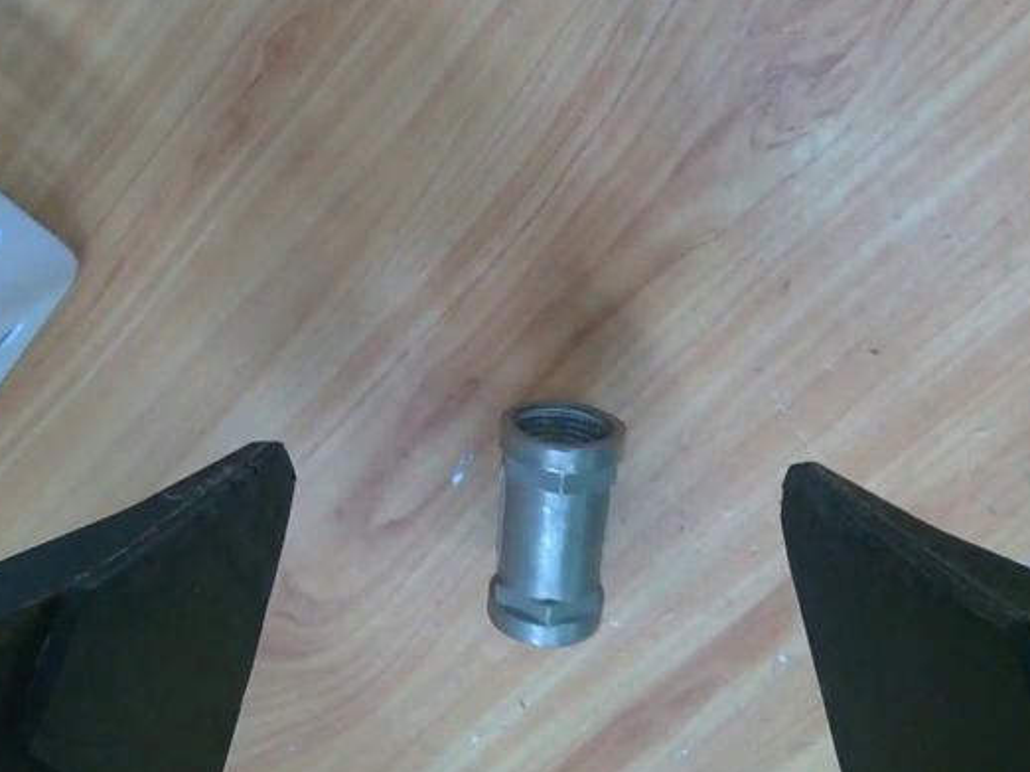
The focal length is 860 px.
(1) From the camera, how far is the small grey fitting? Tell me briefly.
Solution: The distance from the camera to the small grey fitting is 17.1 centimetres.
(2) how wide the small grey fitting is? Tell me briefly.
Solution: Measured across, the small grey fitting comes to 2.1 centimetres.
(3) Measure the small grey fitting for me, longest side. Tell me briefly.
Solution: Physically, the small grey fitting is about 5.1 centimetres in length.
